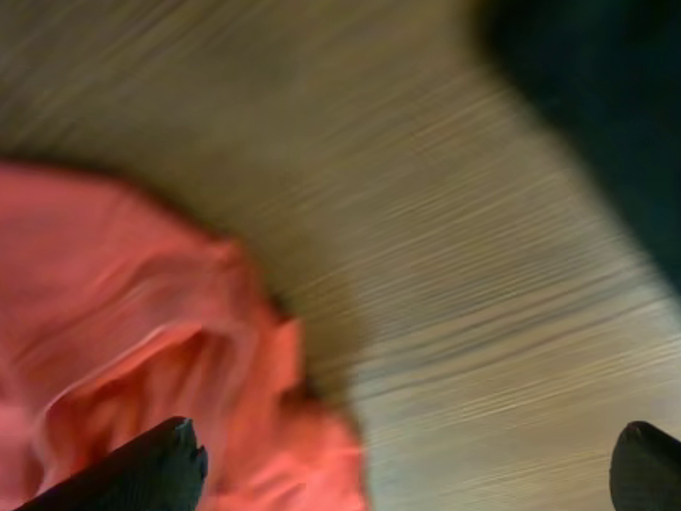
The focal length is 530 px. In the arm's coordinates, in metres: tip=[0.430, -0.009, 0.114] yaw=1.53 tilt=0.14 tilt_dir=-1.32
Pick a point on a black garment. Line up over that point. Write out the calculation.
Black garment: at (670, 56)
Spot straight below the gripper: (450, 202)
Error right in the picture ≈ 0.064 m
Error up in the picture ≈ 0.056 m
Picture right, in the arm's axes = (cos(yaw), sin(yaw)) = (cos(1.53), sin(1.53)) = (0.041, 0.999)
Picture up, in the arm's axes = (-sin(yaw), cos(yaw)) = (-0.999, 0.041)
Move = error right × picture right + error up × picture up = 0.064 × (0.041, 0.999) + 0.056 × (-0.999, 0.041) = (-0.053, 0.066) m
New position = tip + move = (0.430, -0.009) + (-0.053, 0.066) = (0.377, 0.057) m
Length of the move = √((-0.053)² + 0.066²) = 0.085 m
Lined up before the move (within 0.02 m)? 0.085 ≥ 0.02, so no
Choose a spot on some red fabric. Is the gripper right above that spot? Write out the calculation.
Red fabric: at (85, 325)
Spot straight below the gripper: (450, 202)
Error right in the picture ≈ -0.135 m
Error up in the picture ≈ -0.043 m
Picture right, in the arm's axes = (cos(yaw), sin(yaw)) = (cos(1.53), sin(1.53)) = (0.041, 0.999)
Picture up, in the arm's axes = (-sin(yaw), cos(yaw)) = (-0.999, 0.041)
Move = error right × picture right + error up × picture up = -0.135 × (0.041, 0.999) + (-0.043) × (-0.999, 0.041) = (0.037, -0.137) m
New position = tip + move = (0.430, -0.009) + (0.037, -0.137) = (0.467, -0.146) m
Length of the move = √(0.037² + (-0.137)²) = 0.142 m
Lined up (within 0.02 m)? 0.142 ≥ 0.02, so no
